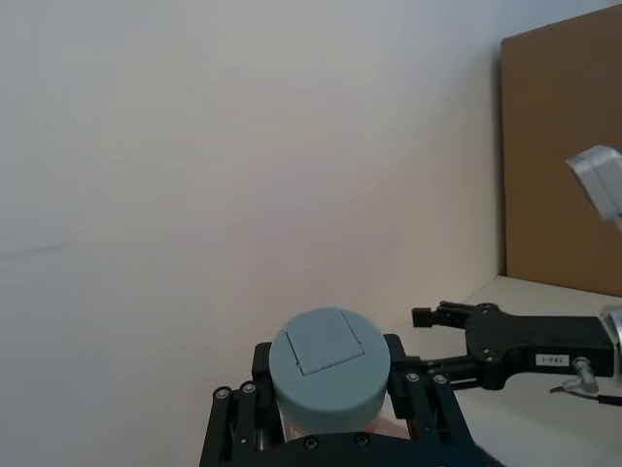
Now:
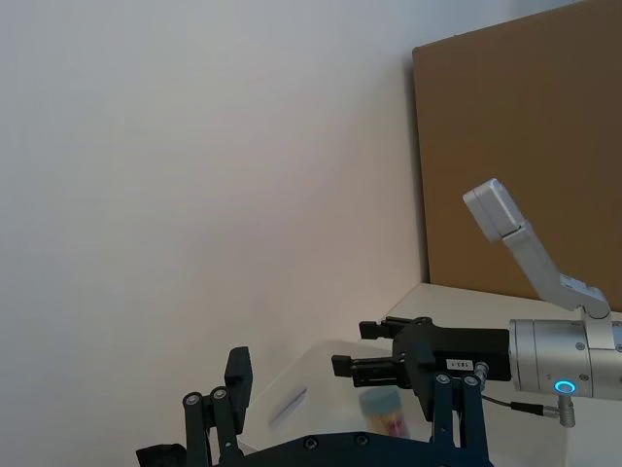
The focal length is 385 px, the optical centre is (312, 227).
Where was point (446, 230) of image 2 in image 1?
[528, 223]
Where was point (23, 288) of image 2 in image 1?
[172, 246]
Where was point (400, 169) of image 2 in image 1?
[483, 161]
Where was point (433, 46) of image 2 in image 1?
[525, 36]
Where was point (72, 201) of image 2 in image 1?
[208, 178]
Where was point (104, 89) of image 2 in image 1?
[234, 85]
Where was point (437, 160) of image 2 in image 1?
[523, 152]
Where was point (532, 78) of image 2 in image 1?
out of view
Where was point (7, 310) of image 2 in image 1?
[161, 263]
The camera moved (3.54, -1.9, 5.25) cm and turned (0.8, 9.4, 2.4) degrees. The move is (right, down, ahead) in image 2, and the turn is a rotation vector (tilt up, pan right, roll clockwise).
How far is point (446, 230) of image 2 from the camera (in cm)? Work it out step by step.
In image 1: (528, 223)
Lens distortion: small
Without the rotation = (528, 223) rotated by (-0.8, -9.4, -2.4) degrees = (451, 221)
Disparity in y = 221 - 230 = -9 px, too small to triangulate
Depth ~ 87.1 cm
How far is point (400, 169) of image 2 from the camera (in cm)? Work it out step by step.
In image 1: (483, 161)
Lens distortion: small
Without the rotation = (483, 161) rotated by (-0.8, -9.4, -2.4) degrees = (409, 165)
Disparity in x = 409 - 400 = 9 px, too small to triangulate
Depth ~ 85.3 cm
